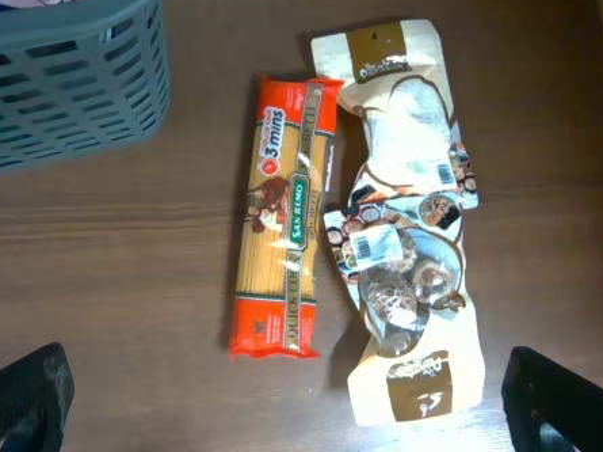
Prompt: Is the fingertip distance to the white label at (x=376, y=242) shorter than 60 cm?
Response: Yes

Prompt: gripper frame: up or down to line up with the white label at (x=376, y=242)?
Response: Down

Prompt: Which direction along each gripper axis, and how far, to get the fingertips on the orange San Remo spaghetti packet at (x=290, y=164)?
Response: 0.1 cm left, then 7.9 cm down, then 36.3 cm forward

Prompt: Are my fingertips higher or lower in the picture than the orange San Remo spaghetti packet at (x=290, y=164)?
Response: Lower

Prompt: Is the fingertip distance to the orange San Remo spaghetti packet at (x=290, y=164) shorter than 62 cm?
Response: Yes

